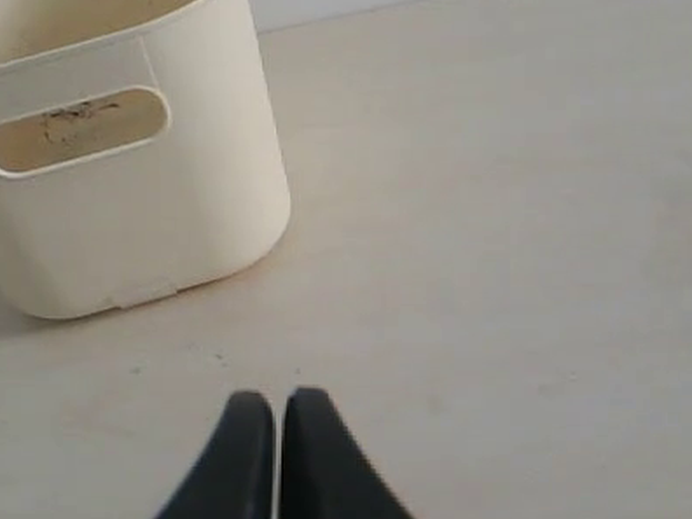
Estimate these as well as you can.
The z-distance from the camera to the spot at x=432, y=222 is 0.426 meters.
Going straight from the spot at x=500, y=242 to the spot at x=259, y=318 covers 0.117 meters.
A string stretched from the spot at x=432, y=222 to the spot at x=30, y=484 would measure 0.217 meters.
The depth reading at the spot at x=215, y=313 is 0.403 meters.
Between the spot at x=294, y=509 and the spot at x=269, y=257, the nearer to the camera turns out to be the spot at x=294, y=509.
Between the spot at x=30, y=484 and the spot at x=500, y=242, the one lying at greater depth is the spot at x=500, y=242.
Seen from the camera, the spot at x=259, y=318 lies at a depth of 0.394 meters.
